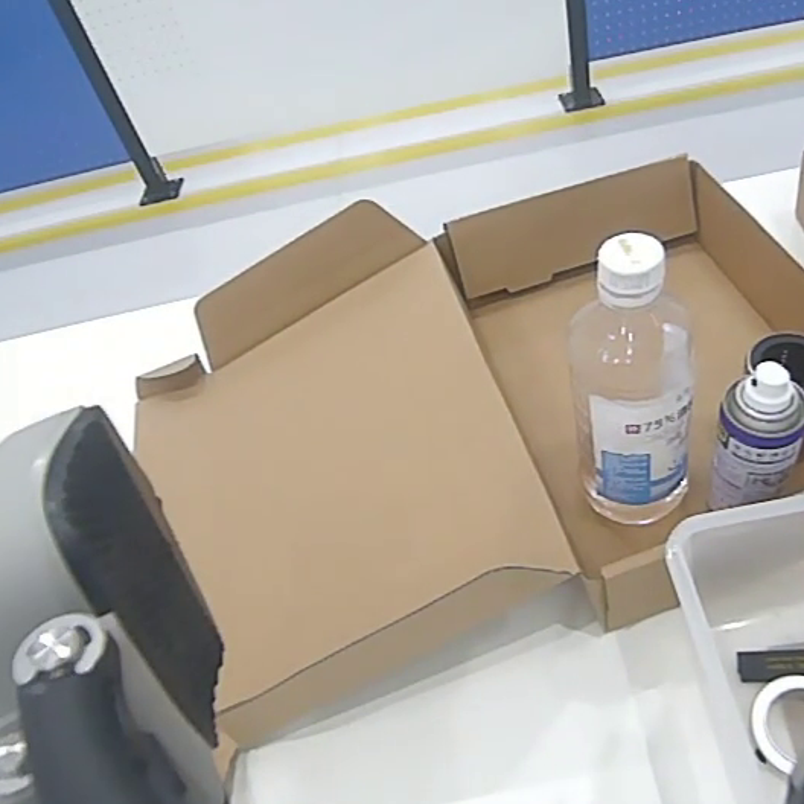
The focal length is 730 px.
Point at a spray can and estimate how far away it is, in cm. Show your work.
Pixel: (766, 411)
Endpoints: (718, 431), (802, 441)
Size in pixels = √((802 − 718)² + (441 − 431)²) = 85 px
True size ≈ 4.1 cm
Depth = focal length × true size / size in pixels = 730 × 4.1 / 85 = 35.2 cm
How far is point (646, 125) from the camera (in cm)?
225.0
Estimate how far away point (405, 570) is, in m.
0.398
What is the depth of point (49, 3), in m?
2.044
